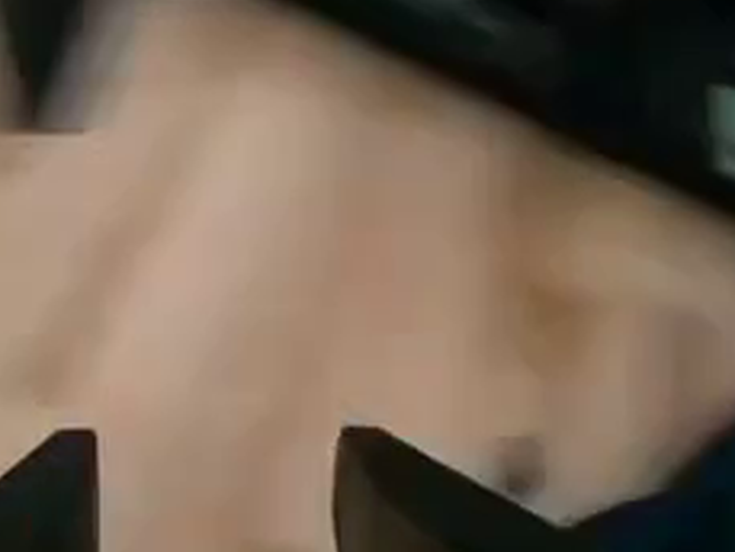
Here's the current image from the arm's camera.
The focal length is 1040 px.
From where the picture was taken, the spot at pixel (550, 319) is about 35.5 cm away.
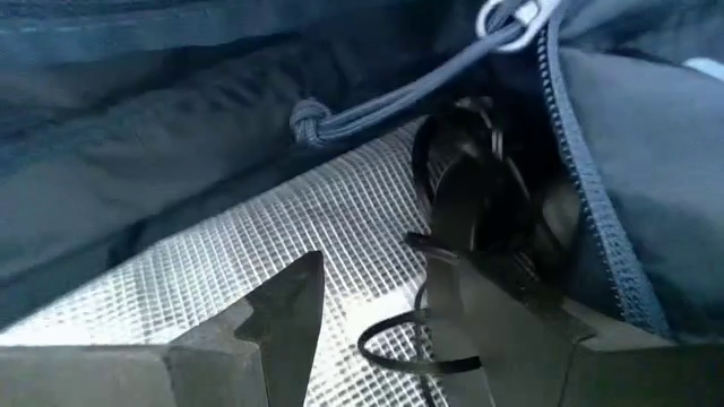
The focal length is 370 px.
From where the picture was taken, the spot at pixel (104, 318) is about 16.2 cm away.
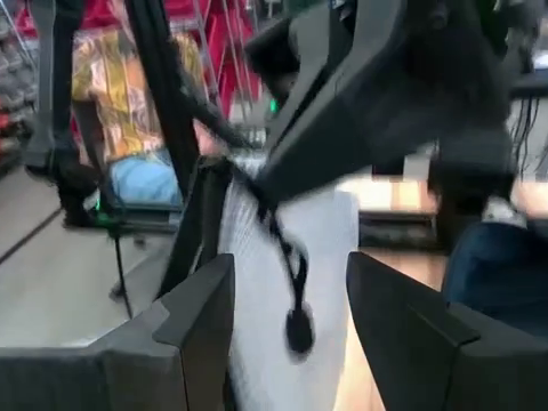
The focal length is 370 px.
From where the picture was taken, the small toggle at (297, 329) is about 13.8 cm away.
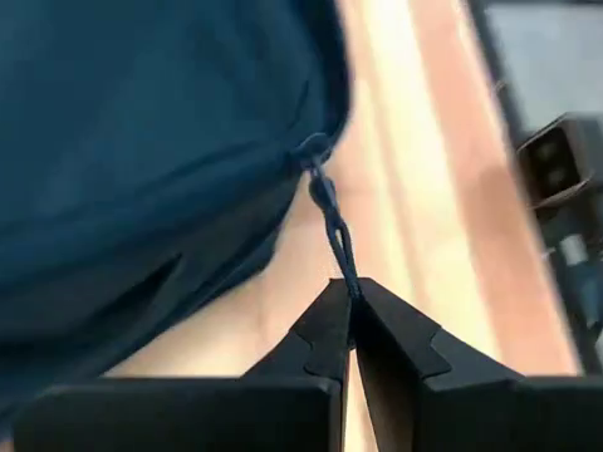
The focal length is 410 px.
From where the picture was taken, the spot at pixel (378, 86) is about 28.1 cm away.
